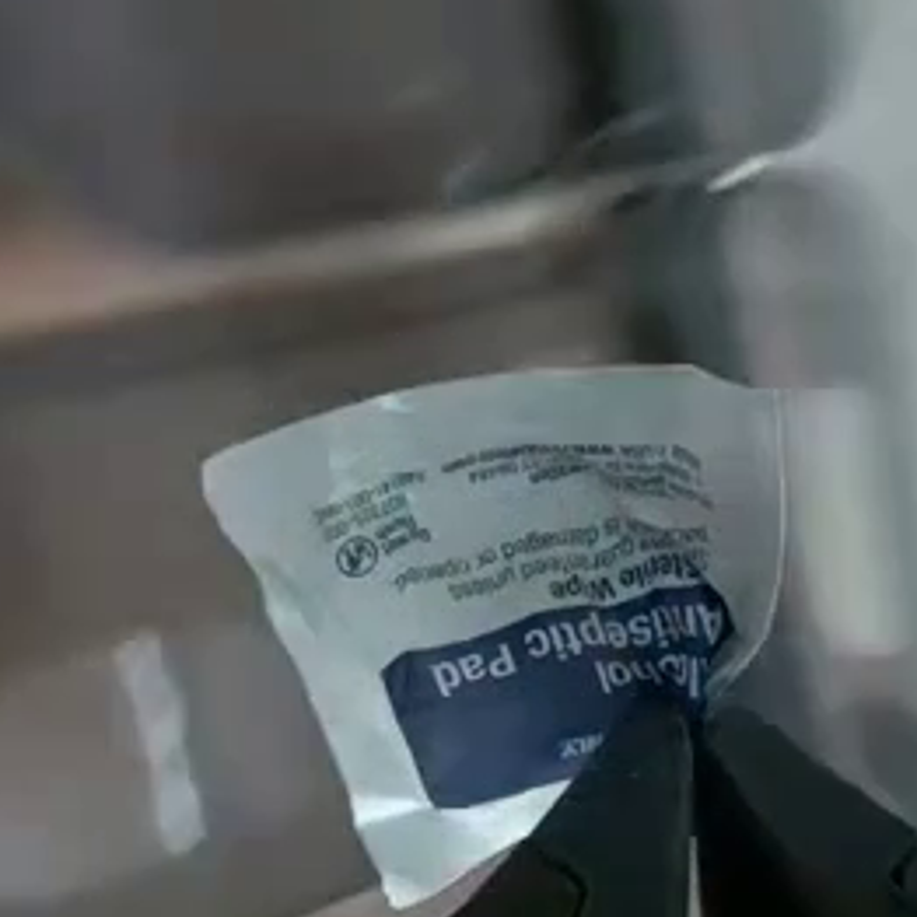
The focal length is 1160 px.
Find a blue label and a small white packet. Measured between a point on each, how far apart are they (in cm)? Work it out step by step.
Blue label: pixel (512, 698), depth ~ 11.8 cm
Small white packet: pixel (505, 533), depth ~ 11.7 cm
Offset in the image plane ~ 1.7 cm
Depth offset = 11.8 - 11.7 = 0.1 cm
Straight-line distance = sqrt(offset in the image plane**2 + depth offset**2) = sqrt(1.7**2 + 0.1**2) = 1.7 cm
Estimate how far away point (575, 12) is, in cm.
25.6
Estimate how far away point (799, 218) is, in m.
0.295
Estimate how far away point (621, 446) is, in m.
0.117
